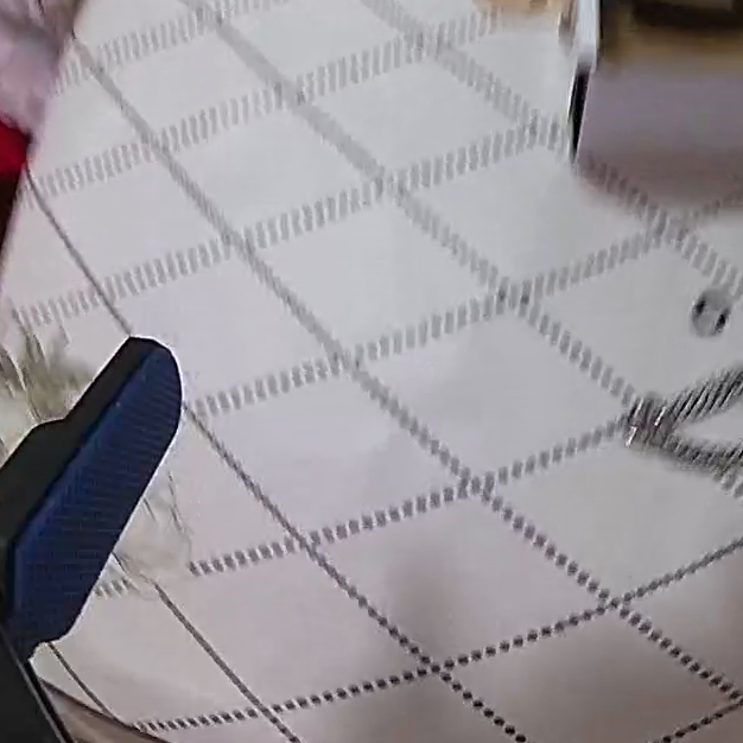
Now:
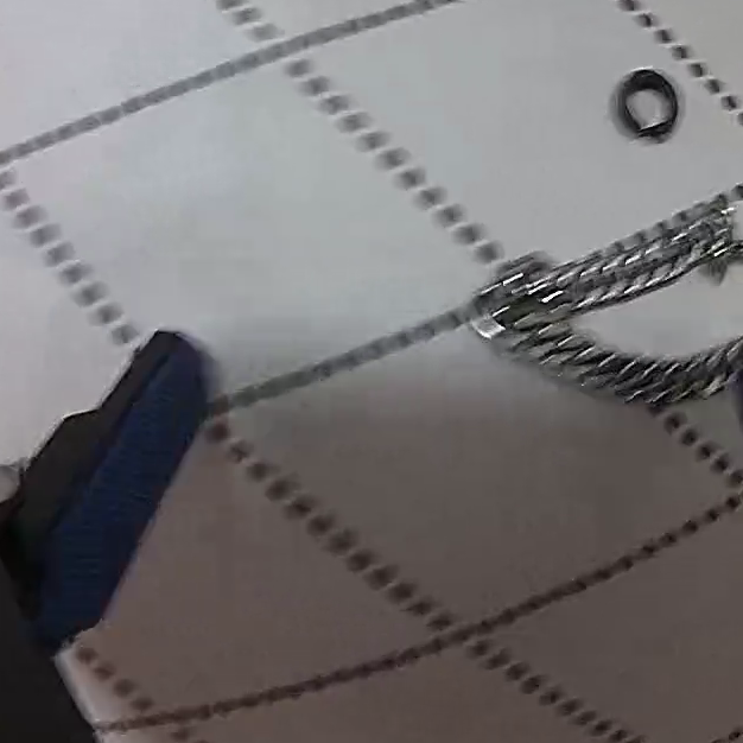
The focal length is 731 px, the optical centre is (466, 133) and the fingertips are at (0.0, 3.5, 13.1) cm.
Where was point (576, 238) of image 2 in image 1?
[673, 386]
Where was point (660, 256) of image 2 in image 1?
[720, 395]
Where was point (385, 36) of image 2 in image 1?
[564, 283]
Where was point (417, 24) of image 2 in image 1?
[581, 276]
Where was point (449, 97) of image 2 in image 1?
[600, 316]
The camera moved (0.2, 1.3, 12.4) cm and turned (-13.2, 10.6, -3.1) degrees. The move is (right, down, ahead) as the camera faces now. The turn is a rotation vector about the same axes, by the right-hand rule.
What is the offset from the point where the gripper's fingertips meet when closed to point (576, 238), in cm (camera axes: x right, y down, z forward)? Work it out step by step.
Same point in image 1: (673, 386)
Lens distortion: too large to triangulate
Depth: about 13.5 cm
Right of the camera = (x - centre x) * depth / focal length = (576 - 466) * 13.5 / 731 = 2.0 cm
Down from the camera = (y - centre y) * depth / focal length = (238 - 133) * 13.5 / 731 = 1.9 cm
Offset = (right, down, depth) - fingertips = (2.0, 1.9, 13.5) - (0.0, 3.5, 13.1) = (2.0, -1.6, 0.4) cm
If I closed now, would that point be between the fingertips? maybe
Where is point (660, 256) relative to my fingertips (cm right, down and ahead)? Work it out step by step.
Same point in image 1: (720, 395)
Lens distortion: too large to triangulate
Depth: about 13.6 cm
Right of the camera = (x - centre x) * depth / focal length = (660 - 466) * 13.6 / 731 = 3.6 cm
Down from the camera = (y - centre y) * depth / focal length = (256 - 133) * 13.6 / 731 = 2.3 cm
Offset = (right, down, depth) - fingertips = (3.6, 2.3, 13.6) - (0.0, 3.5, 13.1) = (3.6, -1.2, 0.5) cm
If I closed now, would that point be between the fingertips? maybe
